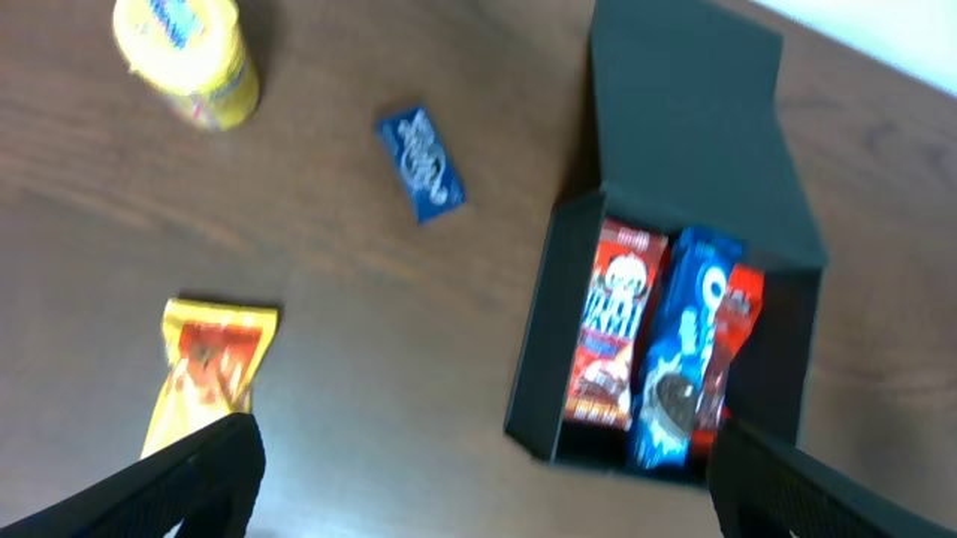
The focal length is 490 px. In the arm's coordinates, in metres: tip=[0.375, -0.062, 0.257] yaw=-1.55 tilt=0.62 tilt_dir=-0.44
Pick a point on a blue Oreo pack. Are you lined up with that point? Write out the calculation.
Blue Oreo pack: pixel (407, 132)
Spot straight below the gripper: (369, 348)
Gap right in the image ≈ 0.020 m
Gap up in the image ≈ 0.153 m
Image right, in the arm's axes = (cos(yaw), sin(yaw)) = (cos(-1.55), sin(-1.55)) = (0.021, -1.000)
Image up, in the arm's axes = (-sin(yaw), cos(yaw)) = (1.000, 0.021)
Move = gap right × image right + gap up × image up = 0.020 × (0.021, -1.000) + 0.153 × (1.000, 0.021) = (0.153, -0.017) m
New position = tip + move = (0.375, -0.062) + (0.153, -0.017) = (0.528, -0.079) m
Distance to move = √(0.153² + (-0.017)²) = 0.154 m
Lined up (within 0.02 m)? 0.154 ≥ 0.02, so no
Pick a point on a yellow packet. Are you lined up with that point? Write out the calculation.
Yellow packet: pixel (217, 335)
Spot straight below the gripper: (369, 348)
Gap right in the image ≈ -0.095 m
Gap up in the image ≈ 0.010 m
Image right, in the arm's axes = (cos(yaw), sin(yaw)) = (cos(-1.55), sin(-1.55)) = (0.021, -1.000)
Image up, in the arm's axes = (-sin(yaw), cos(yaw)) = (1.000, 0.021)
Move = gap right × image right + gap up × image up = -0.095 × (0.021, -1.000) + 0.010 × (1.000, 0.021) = (0.008, 0.095) m
New position = tip + move = (0.375, -0.062) + (0.008, 0.095) = (0.383, 0.033) m
Distance to move = √(0.008² + 0.095²) = 0.095 m
Lined up (within 0.02 m)? 0.095 ≥ 0.02, so no
